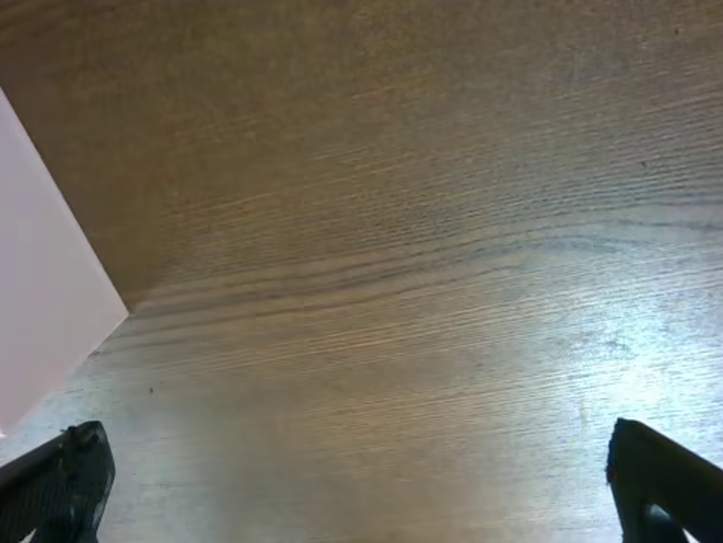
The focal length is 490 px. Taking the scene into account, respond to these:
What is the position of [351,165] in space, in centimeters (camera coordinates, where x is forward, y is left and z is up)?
(24.3, 0.5, 5.3)

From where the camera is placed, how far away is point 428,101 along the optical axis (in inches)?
9.05

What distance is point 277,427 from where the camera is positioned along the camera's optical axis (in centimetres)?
30.9

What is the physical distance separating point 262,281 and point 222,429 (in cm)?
11.0

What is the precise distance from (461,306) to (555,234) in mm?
61

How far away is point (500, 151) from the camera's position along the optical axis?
0.24 m

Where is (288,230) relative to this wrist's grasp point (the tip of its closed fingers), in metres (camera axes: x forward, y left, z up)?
(0.163, 0.036, 0.056)

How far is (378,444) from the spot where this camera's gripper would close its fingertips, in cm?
22.7

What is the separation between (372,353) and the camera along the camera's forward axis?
28.4 centimetres

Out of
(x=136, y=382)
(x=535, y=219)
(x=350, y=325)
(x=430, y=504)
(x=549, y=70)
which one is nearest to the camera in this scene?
(x=549, y=70)

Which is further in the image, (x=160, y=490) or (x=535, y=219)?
(x=160, y=490)

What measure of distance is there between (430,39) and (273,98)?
0.254 ft

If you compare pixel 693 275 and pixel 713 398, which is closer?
pixel 693 275

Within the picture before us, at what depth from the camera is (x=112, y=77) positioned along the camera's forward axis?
0.762 feet

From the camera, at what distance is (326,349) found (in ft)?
0.93

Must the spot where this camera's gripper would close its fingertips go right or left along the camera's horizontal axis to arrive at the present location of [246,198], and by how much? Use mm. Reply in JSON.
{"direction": "left", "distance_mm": 57}

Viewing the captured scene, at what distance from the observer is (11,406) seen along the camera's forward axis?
0.19m

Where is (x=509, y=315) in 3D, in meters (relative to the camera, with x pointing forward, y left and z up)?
(0.271, -0.081, -0.024)

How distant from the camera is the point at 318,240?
0.851 feet

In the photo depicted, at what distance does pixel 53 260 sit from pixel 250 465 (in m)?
0.18

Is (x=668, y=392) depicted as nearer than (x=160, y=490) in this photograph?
Yes

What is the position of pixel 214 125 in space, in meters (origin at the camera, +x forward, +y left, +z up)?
(0.239, 0.073, 0.072)

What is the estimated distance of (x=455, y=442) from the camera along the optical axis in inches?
12.05

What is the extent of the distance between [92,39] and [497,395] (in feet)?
0.93

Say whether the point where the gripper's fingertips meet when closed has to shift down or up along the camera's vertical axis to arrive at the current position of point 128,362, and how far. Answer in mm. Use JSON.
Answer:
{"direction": "down", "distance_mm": 22}

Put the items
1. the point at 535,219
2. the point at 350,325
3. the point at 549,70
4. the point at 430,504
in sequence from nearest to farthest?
the point at 549,70 < the point at 535,219 < the point at 350,325 < the point at 430,504

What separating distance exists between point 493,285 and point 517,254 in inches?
0.83
